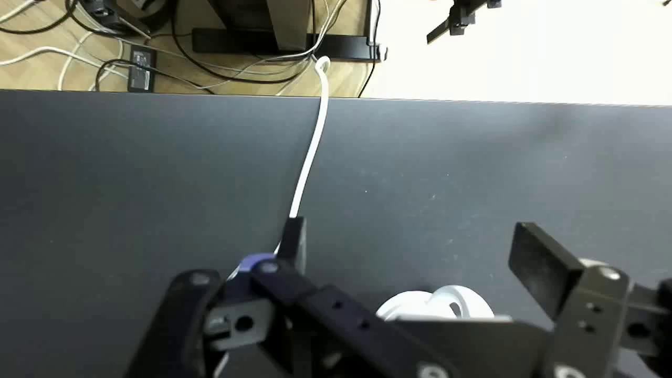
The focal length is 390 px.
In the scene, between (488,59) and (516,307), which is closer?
(516,307)

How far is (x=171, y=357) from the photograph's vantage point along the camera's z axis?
81 mm

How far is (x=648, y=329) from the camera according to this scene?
0.11 m

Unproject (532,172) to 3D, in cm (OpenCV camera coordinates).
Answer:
(28.9, -2.8, 57.5)

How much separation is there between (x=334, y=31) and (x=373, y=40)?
16.1cm

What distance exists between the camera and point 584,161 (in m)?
0.58

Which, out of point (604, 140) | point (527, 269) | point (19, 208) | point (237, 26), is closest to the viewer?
point (527, 269)

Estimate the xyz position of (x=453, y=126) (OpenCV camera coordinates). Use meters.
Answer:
(0.165, -0.093, 0.555)

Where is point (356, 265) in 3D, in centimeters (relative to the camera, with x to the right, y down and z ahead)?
(2.6, 10.9, 56.0)

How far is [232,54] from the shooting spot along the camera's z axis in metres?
1.47

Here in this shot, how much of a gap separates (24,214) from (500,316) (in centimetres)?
69.1

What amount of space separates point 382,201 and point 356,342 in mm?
479

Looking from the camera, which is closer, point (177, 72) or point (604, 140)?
point (604, 140)

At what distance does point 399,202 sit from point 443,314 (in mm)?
162

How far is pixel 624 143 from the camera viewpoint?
58.5cm

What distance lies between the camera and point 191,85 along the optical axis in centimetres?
147.6

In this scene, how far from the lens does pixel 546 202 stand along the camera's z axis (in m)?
0.58

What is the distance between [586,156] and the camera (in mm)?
581

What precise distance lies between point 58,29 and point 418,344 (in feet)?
5.90

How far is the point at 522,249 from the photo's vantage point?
0.15 m

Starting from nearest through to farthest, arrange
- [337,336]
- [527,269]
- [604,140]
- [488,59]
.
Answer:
1. [337,336]
2. [527,269]
3. [604,140]
4. [488,59]

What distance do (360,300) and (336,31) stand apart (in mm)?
1247

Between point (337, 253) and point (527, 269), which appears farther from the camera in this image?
point (337, 253)
